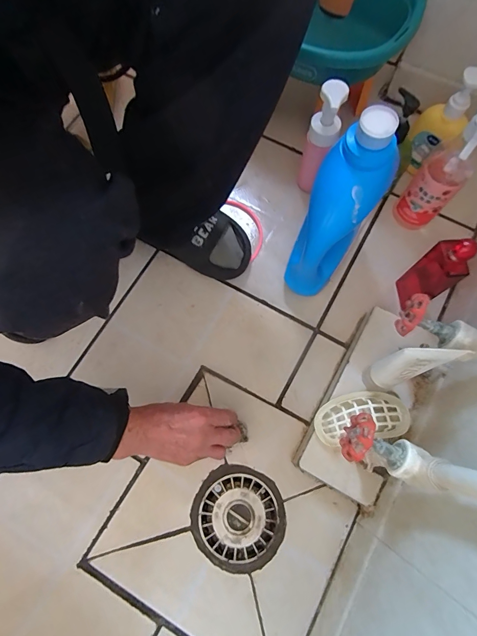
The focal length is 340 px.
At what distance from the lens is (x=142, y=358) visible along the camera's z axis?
52.7 centimetres

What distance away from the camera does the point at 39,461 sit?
0.342m

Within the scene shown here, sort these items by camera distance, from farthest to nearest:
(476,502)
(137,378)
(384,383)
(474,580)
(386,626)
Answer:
1. (137,378)
2. (384,383)
3. (386,626)
4. (476,502)
5. (474,580)

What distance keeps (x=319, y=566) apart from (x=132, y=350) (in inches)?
15.78

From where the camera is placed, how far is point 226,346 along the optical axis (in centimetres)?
55.0

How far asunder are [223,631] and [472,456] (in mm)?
376

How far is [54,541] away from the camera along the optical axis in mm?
453

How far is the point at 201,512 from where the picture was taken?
1.568ft

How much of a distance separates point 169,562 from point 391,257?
578 mm

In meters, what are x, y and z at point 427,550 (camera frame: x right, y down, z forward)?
(0.174, 0.215, 0.307)

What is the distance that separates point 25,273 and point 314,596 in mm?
507

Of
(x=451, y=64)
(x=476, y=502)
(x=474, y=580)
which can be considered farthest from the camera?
(x=451, y=64)

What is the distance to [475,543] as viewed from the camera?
258 millimetres

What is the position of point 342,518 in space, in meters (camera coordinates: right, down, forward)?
(0.145, 0.278, 0.465)

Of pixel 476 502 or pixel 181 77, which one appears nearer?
pixel 476 502

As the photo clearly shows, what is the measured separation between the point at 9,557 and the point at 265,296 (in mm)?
511

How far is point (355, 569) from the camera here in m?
0.402

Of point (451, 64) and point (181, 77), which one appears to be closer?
point (181, 77)

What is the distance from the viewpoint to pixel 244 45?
0.921ft

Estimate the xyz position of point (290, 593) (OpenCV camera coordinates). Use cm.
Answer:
(6.8, 36.4, 43.9)

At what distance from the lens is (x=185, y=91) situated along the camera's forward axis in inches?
12.58

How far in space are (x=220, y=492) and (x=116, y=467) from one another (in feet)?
0.512
